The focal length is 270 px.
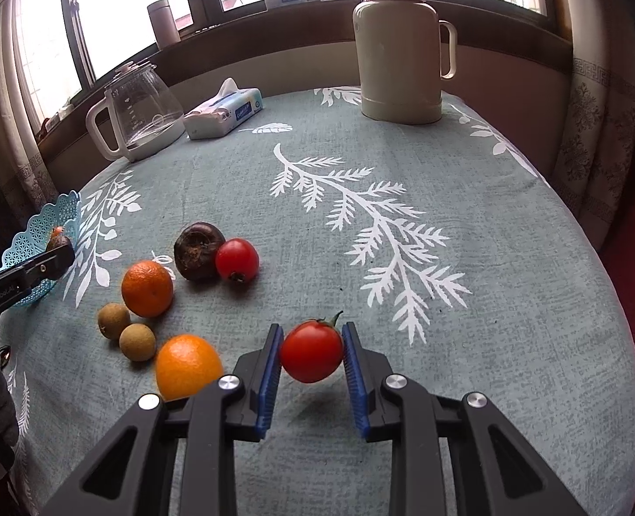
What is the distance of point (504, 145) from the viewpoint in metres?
0.24

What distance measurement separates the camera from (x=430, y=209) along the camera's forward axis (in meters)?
0.20

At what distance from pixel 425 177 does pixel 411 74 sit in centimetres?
17.3

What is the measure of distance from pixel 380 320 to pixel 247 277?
0.283 ft

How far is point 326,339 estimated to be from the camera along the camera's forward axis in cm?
10.2

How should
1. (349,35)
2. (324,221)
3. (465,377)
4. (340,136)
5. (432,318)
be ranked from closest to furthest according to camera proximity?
1. (465,377)
2. (432,318)
3. (324,221)
4. (340,136)
5. (349,35)

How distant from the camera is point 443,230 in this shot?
179 mm

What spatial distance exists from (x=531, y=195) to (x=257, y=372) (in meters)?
0.26

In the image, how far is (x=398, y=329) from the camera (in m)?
0.14

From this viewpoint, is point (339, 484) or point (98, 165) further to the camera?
point (98, 165)

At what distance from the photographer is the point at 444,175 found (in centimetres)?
22.5

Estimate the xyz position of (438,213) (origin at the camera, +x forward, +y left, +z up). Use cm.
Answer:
(19.3, -9.4, 3.5)

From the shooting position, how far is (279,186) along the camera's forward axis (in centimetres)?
24.7

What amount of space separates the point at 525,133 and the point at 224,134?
78.5 centimetres

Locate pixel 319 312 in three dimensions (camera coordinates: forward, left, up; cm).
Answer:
(15.2, -0.1, -3.1)

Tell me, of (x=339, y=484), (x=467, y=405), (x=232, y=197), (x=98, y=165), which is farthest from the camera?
(x=98, y=165)

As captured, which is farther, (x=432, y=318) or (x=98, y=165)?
(x=98, y=165)

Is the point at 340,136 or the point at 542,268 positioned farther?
the point at 340,136

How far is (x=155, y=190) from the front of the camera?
11.89 inches

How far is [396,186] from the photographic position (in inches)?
8.66

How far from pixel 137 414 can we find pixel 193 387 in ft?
0.17

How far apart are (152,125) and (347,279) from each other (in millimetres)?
516

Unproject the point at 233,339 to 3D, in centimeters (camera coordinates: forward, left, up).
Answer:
(14.9, 5.0, -4.8)
